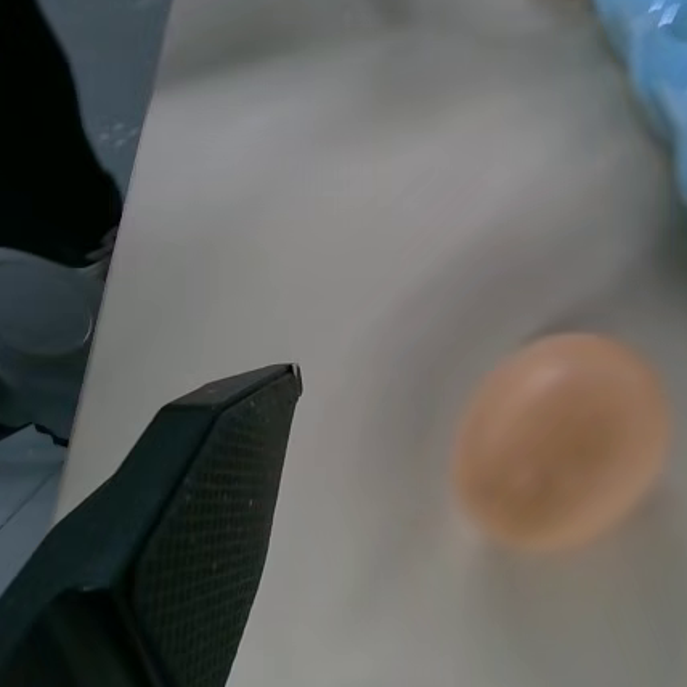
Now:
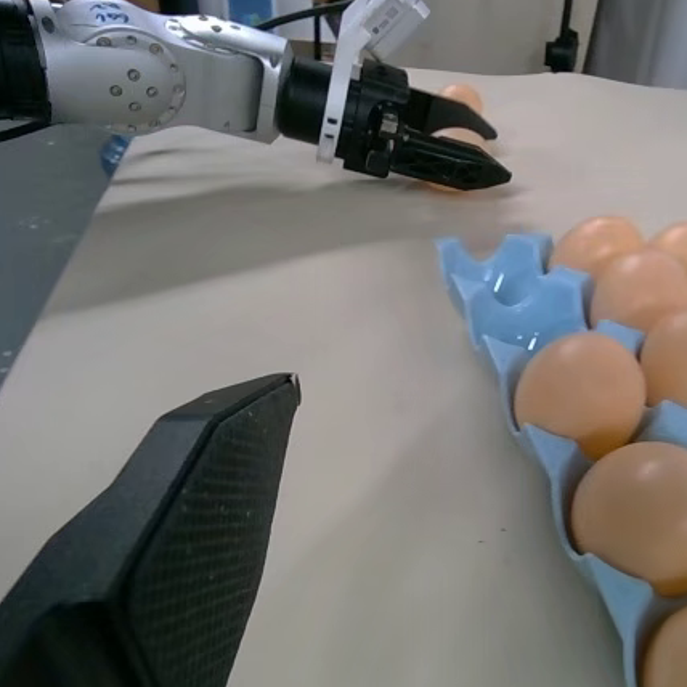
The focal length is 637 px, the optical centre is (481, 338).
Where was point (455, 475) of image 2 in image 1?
[564, 183]
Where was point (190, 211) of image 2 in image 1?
out of view
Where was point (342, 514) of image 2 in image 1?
[458, 217]
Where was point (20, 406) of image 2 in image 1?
[152, 133]
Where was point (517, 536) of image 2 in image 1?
[627, 237]
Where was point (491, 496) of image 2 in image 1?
[601, 202]
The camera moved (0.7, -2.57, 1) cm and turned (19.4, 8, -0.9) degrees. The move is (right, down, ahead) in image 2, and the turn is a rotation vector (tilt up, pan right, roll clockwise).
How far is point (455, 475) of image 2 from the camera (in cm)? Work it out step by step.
Same point in image 1: (564, 183)
Lens distortion: small
With the camera's turn undone = (564, 183) rotated by (-19.4, -8, 0.9) degrees = (474, 403)
Disparity in y = 403 − 475 = -72 px
Pixels from centre = 403 − 338 = 65 px
Depth = (focal length × move down − pixels from centre × move ahead) ÷ disparity = (637 × (-2.57) − 65 × 1) ÷ (-72) = (-1637.09 − 65) ÷ (-72) = -1702.09 ÷ (-72) = 23.6 cm
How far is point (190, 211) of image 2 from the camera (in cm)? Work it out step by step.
Same point in image 1: out of view, so can't triangulate
Depth ≈ 38.8 cm
